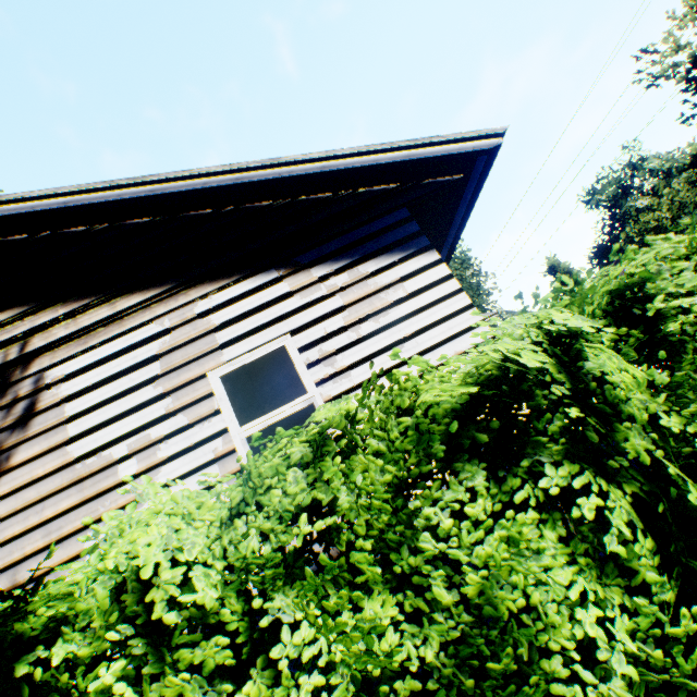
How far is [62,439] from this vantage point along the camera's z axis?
3809mm

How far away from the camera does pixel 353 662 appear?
1656mm

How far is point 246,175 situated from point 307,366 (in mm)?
2402

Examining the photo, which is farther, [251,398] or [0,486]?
[251,398]

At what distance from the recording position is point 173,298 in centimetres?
429

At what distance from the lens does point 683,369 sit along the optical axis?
2178mm

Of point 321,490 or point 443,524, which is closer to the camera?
point 443,524

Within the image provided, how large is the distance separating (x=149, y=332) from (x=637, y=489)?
15.3 ft

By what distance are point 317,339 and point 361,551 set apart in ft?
7.99

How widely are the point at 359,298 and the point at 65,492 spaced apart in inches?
149

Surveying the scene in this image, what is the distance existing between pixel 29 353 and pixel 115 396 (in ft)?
4.16

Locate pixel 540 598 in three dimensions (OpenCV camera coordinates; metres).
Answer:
(0.94, 1.22, 1.70)

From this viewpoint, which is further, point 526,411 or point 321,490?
point 526,411

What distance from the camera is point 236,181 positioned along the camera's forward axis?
4152 millimetres

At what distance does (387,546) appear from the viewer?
6.48ft

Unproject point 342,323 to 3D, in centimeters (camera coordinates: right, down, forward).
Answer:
(-7, -29, 411)

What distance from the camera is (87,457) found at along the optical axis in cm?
374

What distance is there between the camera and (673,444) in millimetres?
2166

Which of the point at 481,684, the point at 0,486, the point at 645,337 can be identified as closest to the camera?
the point at 481,684

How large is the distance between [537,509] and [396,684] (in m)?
1.11

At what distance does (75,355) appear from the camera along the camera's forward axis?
13.5 feet

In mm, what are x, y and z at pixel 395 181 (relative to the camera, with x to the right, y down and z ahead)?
(630, -2224, 4637)

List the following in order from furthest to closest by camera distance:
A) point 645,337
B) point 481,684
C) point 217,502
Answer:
point 645,337
point 217,502
point 481,684
